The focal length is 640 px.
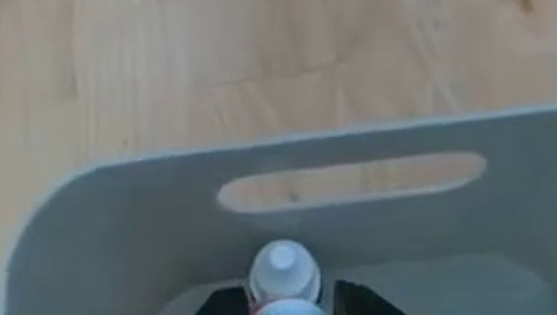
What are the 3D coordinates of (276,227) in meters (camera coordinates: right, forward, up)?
(-0.001, 0.143, -0.016)

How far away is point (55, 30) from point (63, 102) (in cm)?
3.1

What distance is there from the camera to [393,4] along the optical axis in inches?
8.89

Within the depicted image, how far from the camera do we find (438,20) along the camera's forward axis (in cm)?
22.2

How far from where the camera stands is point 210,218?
5.37 inches

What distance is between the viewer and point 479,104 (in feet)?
0.69

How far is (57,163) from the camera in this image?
0.684 feet

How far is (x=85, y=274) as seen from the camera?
13.2 cm

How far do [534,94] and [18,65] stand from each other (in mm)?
177

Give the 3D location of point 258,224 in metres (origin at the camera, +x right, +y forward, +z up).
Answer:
(-0.005, 0.140, -0.015)

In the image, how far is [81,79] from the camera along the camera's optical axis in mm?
221

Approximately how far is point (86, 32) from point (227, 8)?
5.2 centimetres

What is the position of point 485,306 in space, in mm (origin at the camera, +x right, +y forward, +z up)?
(57, 180, -42)

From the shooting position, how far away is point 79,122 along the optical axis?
214 mm

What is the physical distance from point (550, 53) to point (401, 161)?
0.06 m

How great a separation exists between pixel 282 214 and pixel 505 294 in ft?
0.26

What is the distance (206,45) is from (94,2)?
0.05 meters

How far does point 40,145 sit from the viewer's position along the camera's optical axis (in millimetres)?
211
